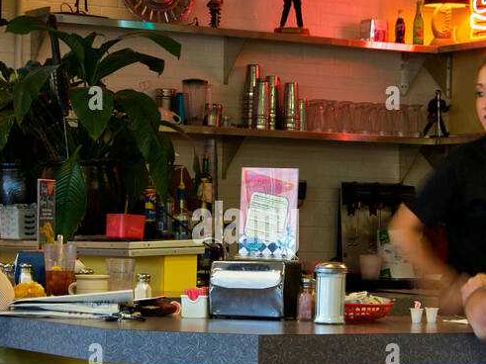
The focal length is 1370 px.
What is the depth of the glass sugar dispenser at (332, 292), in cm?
337.5
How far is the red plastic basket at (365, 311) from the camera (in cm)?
346.3
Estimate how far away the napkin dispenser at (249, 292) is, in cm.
348.6
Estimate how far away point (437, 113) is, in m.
9.227
